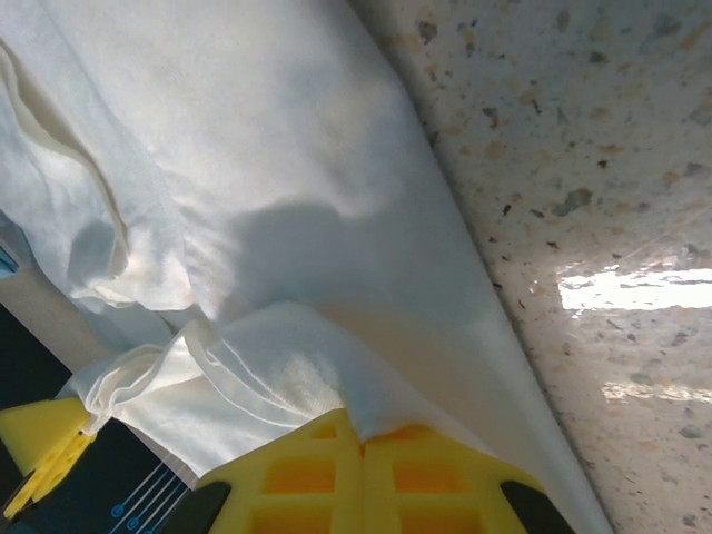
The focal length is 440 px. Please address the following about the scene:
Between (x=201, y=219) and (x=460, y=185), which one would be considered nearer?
(x=460, y=185)

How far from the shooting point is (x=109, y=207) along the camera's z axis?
16.2 centimetres

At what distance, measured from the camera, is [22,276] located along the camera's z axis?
0.38 meters

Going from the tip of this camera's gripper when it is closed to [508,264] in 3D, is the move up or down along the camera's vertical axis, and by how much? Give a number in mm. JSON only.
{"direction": "up", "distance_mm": 36}

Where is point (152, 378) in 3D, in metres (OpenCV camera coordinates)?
(-0.092, 0.048, 0.195)

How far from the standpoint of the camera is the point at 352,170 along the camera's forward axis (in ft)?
0.30

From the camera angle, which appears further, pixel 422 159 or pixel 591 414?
pixel 591 414

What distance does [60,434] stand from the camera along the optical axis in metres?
0.23

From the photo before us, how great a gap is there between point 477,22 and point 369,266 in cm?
5.6

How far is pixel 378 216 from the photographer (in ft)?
0.31

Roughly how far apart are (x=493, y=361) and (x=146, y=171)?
117 millimetres

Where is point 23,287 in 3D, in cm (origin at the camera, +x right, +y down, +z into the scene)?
(-31.5, 1.5, 40.6)

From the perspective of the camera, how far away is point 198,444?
21.6 centimetres

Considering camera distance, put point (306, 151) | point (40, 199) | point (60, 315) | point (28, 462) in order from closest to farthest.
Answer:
point (306, 151) < point (40, 199) < point (28, 462) < point (60, 315)

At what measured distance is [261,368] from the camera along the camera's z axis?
0.397 feet

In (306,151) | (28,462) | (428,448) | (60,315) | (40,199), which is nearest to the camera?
(428,448)

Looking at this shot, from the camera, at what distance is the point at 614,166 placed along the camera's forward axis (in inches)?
2.65

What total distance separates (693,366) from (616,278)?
0.077 ft

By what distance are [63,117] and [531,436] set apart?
17.5 cm

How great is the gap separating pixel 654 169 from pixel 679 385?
4.7cm

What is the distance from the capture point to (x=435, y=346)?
0.11 meters

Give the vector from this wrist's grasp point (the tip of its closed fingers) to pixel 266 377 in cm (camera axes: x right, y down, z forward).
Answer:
(-2.6, -0.5, 2.7)

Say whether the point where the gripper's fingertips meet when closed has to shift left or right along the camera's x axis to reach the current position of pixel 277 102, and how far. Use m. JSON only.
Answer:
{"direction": "left", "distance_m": 0.018}

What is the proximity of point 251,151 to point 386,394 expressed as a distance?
63 mm

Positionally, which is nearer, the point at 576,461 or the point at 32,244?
the point at 576,461

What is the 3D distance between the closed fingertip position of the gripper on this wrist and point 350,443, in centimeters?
1.9

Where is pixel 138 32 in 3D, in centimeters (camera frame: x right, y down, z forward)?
(-5.0, -5.4, 9.8)
